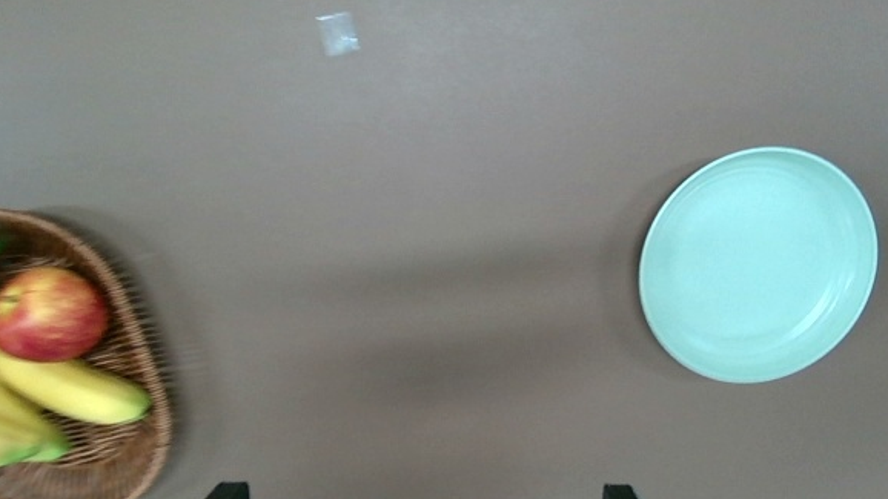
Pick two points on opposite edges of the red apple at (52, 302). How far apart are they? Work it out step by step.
Physical size ≈ 7.2 cm
Edges: (38, 361), (61, 269)
Size in the image = sqrt((61 - 38)^2 + (361 - 269)^2) = 95 px
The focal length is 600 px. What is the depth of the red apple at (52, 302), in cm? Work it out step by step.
Distance from the camera = focal length * physical size / size in the image = 600 * 7.2 / 95 = 45.5 cm
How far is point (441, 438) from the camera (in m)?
0.541
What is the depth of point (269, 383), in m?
0.527
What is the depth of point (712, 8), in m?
0.464
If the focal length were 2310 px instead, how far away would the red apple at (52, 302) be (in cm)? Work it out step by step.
Distance from the camera = focal length * physical size / size in the image = 2310 * 7.2 / 95 = 175.1 cm
